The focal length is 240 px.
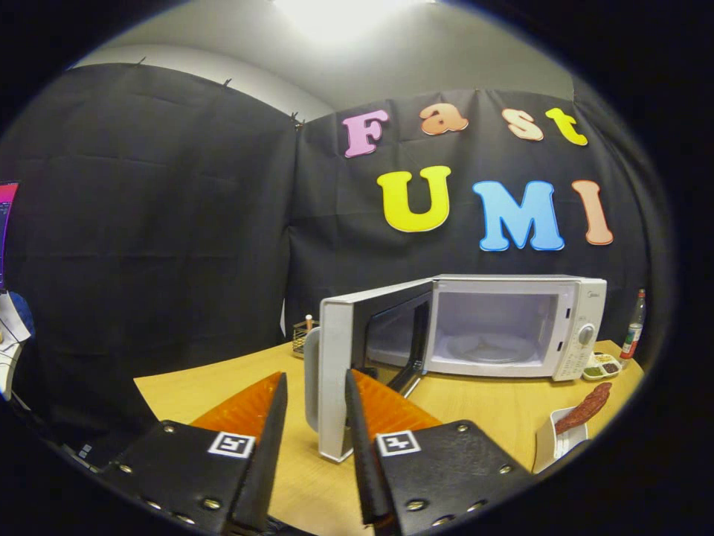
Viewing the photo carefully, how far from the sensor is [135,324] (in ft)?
1.837

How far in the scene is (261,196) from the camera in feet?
3.399

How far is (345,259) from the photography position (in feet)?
3.542

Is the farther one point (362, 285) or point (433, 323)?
point (362, 285)

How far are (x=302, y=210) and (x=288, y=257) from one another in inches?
11.18

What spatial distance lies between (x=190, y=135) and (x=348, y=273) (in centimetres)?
102.0

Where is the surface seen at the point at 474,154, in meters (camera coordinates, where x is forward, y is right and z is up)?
(0.837, 0.512, 0.541)

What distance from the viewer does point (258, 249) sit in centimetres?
101.5

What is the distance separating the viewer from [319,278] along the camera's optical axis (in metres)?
1.114

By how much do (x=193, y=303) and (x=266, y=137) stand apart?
40.60 inches

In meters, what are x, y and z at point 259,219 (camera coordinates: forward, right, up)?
(1.026, -0.433, 0.256)

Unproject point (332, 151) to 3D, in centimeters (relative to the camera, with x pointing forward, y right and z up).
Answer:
(116.6, -11.0, 71.6)

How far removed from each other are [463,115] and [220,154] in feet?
3.764

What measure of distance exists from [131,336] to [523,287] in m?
1.111

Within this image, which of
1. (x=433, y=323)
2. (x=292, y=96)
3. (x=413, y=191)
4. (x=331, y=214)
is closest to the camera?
(x=433, y=323)

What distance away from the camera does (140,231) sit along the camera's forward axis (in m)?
0.595

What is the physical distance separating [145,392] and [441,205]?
3.660 ft

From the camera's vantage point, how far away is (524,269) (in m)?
0.732

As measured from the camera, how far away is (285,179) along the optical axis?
1155 millimetres

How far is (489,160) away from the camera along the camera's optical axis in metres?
0.804

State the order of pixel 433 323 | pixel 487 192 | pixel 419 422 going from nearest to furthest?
pixel 419 422, pixel 433 323, pixel 487 192

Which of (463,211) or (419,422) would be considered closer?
(419,422)

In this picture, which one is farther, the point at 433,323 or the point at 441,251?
the point at 441,251
